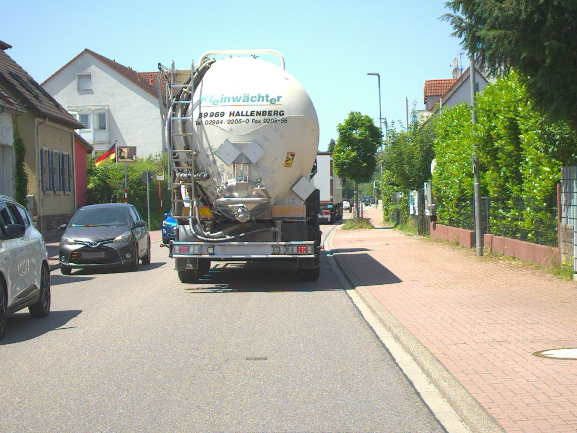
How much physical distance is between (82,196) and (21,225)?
3835 cm

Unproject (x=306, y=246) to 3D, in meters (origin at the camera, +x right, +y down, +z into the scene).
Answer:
(0.28, 0.46, 19.14)

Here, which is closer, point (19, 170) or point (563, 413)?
point (563, 413)

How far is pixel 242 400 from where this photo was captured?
9.26m

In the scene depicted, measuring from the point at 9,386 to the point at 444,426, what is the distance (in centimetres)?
378

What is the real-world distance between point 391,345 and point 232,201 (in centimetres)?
664

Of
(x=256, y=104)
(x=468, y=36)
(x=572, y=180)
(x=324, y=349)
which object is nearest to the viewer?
(x=324, y=349)

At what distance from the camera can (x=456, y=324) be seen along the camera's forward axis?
1381cm

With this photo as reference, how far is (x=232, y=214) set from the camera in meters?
19.7

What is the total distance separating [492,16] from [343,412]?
806cm

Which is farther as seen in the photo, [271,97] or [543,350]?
[271,97]

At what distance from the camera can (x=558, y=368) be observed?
10.1m

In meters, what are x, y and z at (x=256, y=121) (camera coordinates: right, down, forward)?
(-0.49, -1.47, 19.18)

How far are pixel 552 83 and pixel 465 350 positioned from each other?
5.12 meters

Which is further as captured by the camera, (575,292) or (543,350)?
(575,292)

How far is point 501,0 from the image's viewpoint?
1576cm

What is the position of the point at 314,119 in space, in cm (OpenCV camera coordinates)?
(41, -152, 1940)

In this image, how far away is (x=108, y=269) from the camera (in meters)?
27.1

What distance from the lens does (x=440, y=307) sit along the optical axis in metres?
15.9

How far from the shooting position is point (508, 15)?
15.1 metres

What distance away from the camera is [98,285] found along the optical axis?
23087mm

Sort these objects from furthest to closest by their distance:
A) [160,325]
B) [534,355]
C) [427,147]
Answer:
[427,147], [160,325], [534,355]

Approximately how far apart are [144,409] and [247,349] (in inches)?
133
